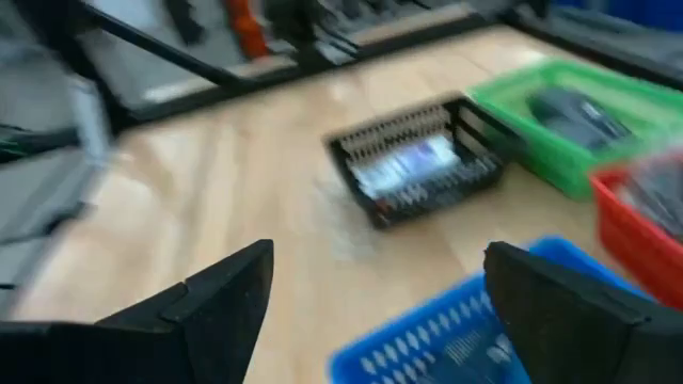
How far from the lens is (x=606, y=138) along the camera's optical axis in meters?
0.294

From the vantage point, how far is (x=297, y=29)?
58.9cm

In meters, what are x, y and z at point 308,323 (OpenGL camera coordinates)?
(-0.026, -0.099, -0.259)

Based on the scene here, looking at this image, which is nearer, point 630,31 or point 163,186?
point 163,186

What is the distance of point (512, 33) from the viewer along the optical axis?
606mm

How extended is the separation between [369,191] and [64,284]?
32.4 cm

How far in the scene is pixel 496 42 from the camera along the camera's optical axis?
59.3 cm

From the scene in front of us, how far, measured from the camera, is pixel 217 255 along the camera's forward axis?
33.5 cm

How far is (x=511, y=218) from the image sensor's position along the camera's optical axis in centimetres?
29.5

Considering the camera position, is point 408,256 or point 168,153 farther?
point 168,153

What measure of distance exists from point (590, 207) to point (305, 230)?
25.0 cm

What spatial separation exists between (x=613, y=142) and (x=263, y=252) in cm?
32.5

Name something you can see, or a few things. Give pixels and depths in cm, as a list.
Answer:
- green plastic bin (534, 149): 30.9 cm

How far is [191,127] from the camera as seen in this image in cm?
58.0

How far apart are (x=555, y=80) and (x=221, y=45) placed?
95.35 inches

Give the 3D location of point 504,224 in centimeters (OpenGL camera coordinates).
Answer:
(13.7, -2.8, -29.2)

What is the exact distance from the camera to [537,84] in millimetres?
376

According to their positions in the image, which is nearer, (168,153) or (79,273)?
(79,273)
